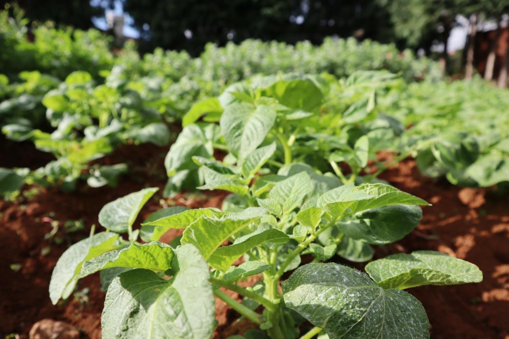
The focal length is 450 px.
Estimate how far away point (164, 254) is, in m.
0.263
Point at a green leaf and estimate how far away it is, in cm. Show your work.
Position in the image: (352, 304)
Opposite edges: (283, 283), (429, 326)
Size in the image = √((429 − 283)² + (326 − 283)²) = 152 px
True size ≈ 9.2 cm
Distance = focal length × true size / size in the image = 450 × 9.2 / 152 = 27.2 cm
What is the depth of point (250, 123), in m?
0.415
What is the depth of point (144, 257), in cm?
25.9
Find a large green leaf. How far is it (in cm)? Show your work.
Position in the image: (421, 270)
Opposite edges: (366, 270), (479, 270)
Size in the image = 479 − 366 = 113 px
True size ≈ 7.9 cm
Distance = focal length × true size / size in the image = 450 × 7.9 / 113 = 31.5 cm
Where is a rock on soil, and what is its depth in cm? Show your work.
Position in the image: (53, 330)
Opposite edges: (30, 330), (79, 331)
Size in the image = √((79 − 30)² + (331 − 330)²) = 49 px
True size ≈ 4.4 cm
Distance = focal length × true size / size in the image = 450 × 4.4 / 49 = 40.4 cm
